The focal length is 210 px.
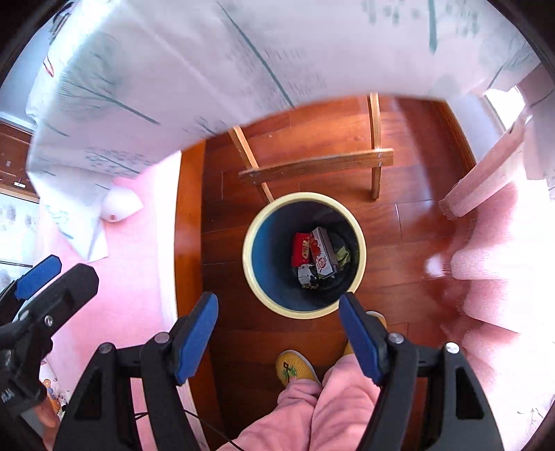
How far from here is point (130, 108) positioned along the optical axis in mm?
109

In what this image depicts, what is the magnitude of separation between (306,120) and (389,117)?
31.2cm

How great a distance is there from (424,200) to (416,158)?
146mm

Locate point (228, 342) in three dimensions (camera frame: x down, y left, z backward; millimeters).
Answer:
(374, 178, -685)

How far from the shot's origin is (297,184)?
67.4 centimetres

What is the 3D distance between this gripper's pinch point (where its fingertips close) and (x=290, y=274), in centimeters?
47.2

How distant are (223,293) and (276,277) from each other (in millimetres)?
286

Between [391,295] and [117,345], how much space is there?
68.7 cm

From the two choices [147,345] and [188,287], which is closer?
[147,345]

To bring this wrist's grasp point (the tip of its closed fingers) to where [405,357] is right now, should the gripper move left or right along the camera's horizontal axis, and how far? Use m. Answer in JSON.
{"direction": "right", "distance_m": 0.048}

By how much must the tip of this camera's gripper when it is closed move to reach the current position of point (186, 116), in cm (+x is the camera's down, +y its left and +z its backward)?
(-13.4, 7.4, -0.7)

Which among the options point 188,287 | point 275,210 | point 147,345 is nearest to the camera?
point 147,345

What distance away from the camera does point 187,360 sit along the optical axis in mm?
68

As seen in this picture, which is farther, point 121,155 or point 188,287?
point 188,287

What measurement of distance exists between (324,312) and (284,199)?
225mm

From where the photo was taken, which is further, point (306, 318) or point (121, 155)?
point (306, 318)

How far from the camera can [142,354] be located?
5.9cm

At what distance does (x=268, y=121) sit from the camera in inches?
29.58

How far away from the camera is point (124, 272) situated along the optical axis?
322 mm

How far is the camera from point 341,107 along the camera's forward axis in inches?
25.92

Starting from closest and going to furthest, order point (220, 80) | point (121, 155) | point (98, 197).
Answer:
point (220, 80)
point (121, 155)
point (98, 197)

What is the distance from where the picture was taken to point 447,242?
0.494m

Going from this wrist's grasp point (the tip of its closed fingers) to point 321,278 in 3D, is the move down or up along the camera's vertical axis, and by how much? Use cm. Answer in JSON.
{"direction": "down", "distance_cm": 6.8}

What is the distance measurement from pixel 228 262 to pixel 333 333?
422 millimetres

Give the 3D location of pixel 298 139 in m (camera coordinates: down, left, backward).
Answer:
(-0.354, -0.072, -0.698)

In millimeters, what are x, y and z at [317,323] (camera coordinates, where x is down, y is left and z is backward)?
(254, -120, -598)

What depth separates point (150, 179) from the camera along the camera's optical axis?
0.393 metres
